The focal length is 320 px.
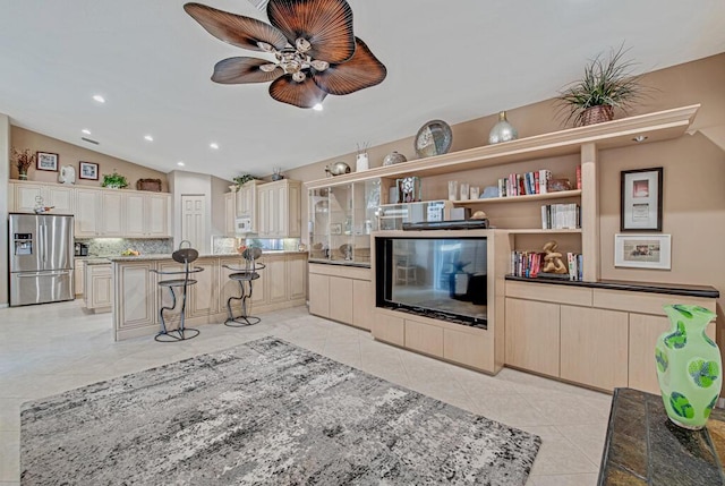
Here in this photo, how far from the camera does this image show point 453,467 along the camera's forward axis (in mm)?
1810

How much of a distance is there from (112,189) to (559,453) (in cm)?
889

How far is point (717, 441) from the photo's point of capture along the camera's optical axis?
3.57ft

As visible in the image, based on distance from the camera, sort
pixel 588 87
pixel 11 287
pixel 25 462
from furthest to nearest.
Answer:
pixel 11 287 → pixel 588 87 → pixel 25 462

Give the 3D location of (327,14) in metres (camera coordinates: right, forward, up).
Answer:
(-0.18, 1.61, 1.16)

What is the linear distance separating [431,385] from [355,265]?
2.14 m

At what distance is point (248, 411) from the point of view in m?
2.39

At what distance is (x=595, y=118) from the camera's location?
263 centimetres

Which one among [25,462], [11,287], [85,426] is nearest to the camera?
[25,462]

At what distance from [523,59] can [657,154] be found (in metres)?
1.39

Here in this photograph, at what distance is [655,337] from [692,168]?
1.38m

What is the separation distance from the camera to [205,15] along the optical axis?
165 centimetres

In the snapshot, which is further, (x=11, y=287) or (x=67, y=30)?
(x=11, y=287)

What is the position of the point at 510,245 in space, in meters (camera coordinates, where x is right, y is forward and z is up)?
(1.55, 3.31, -0.02)

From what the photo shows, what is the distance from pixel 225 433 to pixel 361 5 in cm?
314

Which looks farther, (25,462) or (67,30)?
(67,30)

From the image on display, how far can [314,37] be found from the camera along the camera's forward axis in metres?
1.80

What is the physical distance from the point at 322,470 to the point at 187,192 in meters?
7.63

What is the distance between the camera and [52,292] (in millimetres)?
6176

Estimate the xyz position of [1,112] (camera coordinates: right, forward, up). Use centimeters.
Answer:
(-639, 560, 231)

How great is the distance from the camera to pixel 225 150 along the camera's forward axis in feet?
19.4

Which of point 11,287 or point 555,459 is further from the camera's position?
point 11,287

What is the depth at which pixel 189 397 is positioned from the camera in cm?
260
